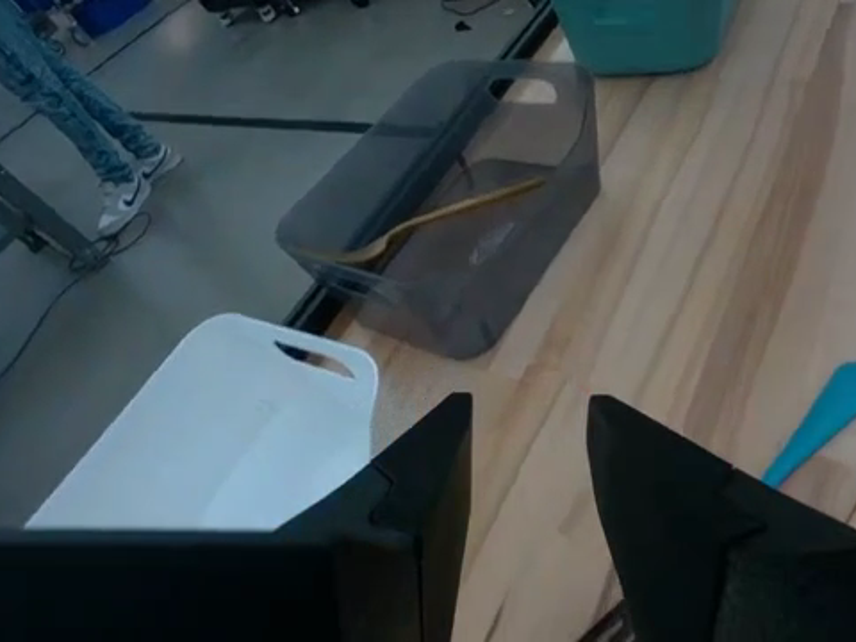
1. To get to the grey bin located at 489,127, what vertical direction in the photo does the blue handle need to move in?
up
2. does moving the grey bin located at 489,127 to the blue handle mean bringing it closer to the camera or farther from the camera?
closer
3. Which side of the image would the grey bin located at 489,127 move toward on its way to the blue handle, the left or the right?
right
